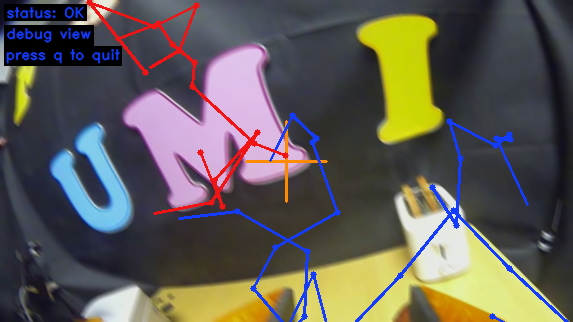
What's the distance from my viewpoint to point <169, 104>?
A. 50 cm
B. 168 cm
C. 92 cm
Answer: A.
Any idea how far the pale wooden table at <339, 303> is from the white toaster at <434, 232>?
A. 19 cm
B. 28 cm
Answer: B.
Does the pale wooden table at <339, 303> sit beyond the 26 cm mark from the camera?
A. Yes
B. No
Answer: A.
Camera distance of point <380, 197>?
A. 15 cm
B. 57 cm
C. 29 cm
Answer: B.
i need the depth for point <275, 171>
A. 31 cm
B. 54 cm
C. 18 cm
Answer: B.
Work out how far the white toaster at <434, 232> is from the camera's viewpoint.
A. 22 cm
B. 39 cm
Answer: B.
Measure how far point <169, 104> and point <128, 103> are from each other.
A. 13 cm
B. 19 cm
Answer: A.
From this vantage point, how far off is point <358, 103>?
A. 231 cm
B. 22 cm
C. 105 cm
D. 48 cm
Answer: D.
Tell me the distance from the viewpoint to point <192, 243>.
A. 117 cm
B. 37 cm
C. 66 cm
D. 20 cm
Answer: C.
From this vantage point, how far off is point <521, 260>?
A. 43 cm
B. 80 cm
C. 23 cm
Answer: A.
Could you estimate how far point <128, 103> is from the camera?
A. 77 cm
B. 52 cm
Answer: B.
